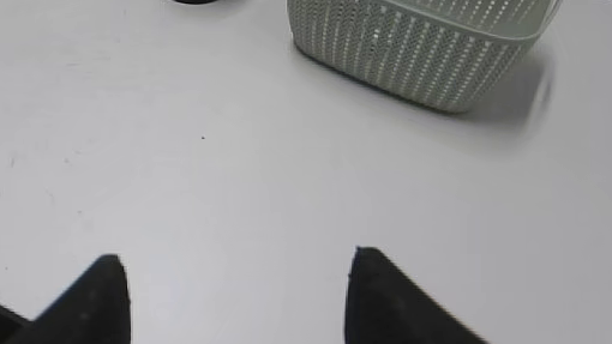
The forward distance from the fingertips along the tool axis to the basket at pixel (421, 34) is 33.1 cm.
The left-right offset of the basket at pixel (421, 34) with respect to the end effector is 13.8 cm right.
